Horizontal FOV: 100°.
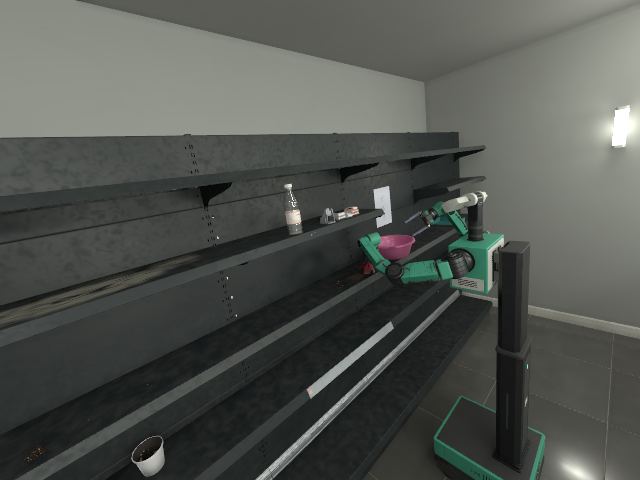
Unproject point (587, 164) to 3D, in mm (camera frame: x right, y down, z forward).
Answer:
(2276, -642, 2307)

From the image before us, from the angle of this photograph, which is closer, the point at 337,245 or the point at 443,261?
the point at 443,261

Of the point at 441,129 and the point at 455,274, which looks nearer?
the point at 455,274

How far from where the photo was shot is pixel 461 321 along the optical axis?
2735 mm

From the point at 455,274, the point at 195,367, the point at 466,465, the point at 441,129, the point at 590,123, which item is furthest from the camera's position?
the point at 441,129

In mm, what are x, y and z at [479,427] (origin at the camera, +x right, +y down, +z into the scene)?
(908, 1067, 1543)

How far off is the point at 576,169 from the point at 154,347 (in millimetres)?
3342

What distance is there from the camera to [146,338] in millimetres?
1086

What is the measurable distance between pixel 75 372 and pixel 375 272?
1435 mm

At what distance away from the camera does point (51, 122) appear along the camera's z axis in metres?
1.11

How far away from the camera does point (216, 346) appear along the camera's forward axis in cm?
114.2

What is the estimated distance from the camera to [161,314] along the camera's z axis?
111.6 centimetres

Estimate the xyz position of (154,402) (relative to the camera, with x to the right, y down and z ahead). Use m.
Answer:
(-0.541, 0.531, 0.887)

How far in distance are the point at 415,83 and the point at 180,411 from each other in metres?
3.45

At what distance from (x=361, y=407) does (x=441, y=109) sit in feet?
10.01

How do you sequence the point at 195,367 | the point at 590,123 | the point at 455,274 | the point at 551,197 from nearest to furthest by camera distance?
1. the point at 195,367
2. the point at 455,274
3. the point at 590,123
4. the point at 551,197

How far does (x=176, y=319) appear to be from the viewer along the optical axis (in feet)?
3.79

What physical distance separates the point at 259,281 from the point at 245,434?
659mm

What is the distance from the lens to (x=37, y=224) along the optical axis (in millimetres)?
858

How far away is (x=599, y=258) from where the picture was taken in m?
2.40

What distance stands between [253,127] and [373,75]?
1.42 metres

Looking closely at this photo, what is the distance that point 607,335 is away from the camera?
2.44 metres

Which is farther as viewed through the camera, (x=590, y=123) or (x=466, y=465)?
(x=590, y=123)
